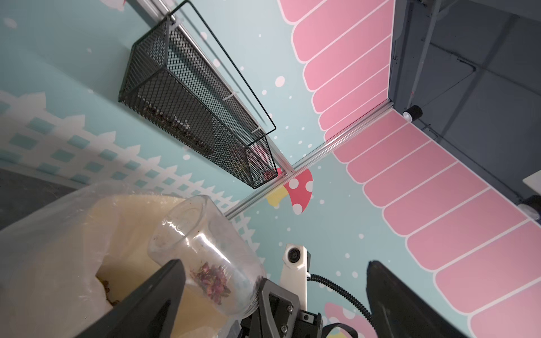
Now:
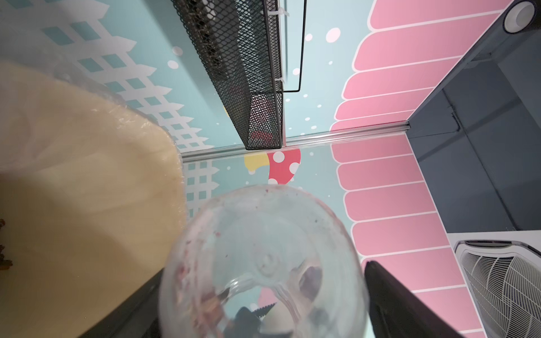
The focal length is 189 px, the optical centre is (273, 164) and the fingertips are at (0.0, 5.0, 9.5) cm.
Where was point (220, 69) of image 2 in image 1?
[206, 148]
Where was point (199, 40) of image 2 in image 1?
[188, 140]
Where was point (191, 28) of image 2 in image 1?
[181, 138]
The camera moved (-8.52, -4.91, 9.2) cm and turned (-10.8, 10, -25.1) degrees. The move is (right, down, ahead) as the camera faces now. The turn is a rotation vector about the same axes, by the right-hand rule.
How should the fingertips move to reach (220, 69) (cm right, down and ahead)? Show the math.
In image 1: (206, 148)
Lens distortion: small
With the camera's turn undone = (206, 148) rotated by (10.8, -10, 25.1) degrees = (186, 71)
Disparity in x = 186 − 220 = -34 px
Pixels from centre = 186 − 273 = -87 px
Depth = (focal length × move right − pixels from centre × move ahead) / disparity = (189 × (-8.52) − (-87) × 9.2) / (-34) = (-1610.28 − (-800.4)) / (-34) = -809.88 / (-34) = 23.8 cm
Right of the camera ≈ -6.7 cm
Down from the camera ≈ -11.1 cm
From the fingertips = (right, down, depth) − fingertips = (-6.7, -11.1, 23.8) − (0.0, 5.0, 9.5) = (-6.7, -16.1, 14.3) cm
Between the fingers? no
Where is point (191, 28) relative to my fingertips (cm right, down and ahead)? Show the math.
In image 1: (181, 138)
Lens distortion: small
With the camera's turn undone = (181, 138) rotated by (10.8, -10, 25.1) degrees = (161, 44)
Disparity in x = 161 − 191 = -30 px
Pixels from centre = 161 − 273 = -112 px
Depth = (focal length × move right − pixels from centre × move ahead) / disparity = (189 × (-8.52) − (-112) × 9.2) / (-30) = (-1610.28 − (-1030.4)) / (-30) = -579.88 / (-30) = 19.3 cm
Right of the camera ≈ -8.4 cm
Down from the camera ≈ -13.0 cm
From the fingertips = (right, down, depth) − fingertips = (-8.4, -13.0, 19.3) − (0.0, 5.0, 9.5) = (-8.4, -18.0, 9.8) cm
Between the fingers? no
